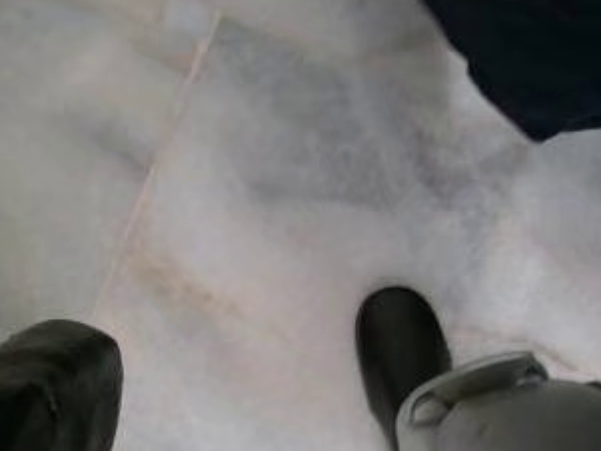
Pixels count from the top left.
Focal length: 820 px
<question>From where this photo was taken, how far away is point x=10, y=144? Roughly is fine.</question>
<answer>0.64 metres</answer>
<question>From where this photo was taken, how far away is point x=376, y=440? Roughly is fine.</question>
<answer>0.63 metres</answer>
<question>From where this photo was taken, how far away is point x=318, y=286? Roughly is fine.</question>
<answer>0.63 metres</answer>
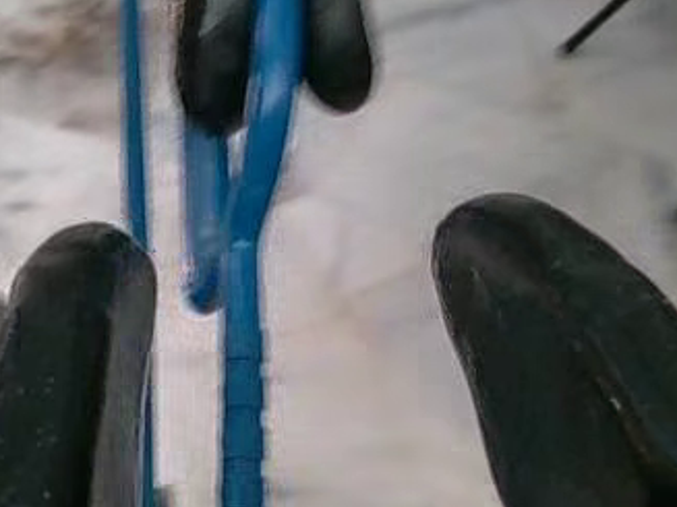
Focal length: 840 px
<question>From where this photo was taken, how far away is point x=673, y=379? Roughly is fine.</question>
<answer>0.07 metres</answer>
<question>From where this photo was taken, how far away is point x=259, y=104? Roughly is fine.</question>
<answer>0.13 metres</answer>
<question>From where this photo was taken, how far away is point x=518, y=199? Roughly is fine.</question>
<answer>0.10 metres</answer>
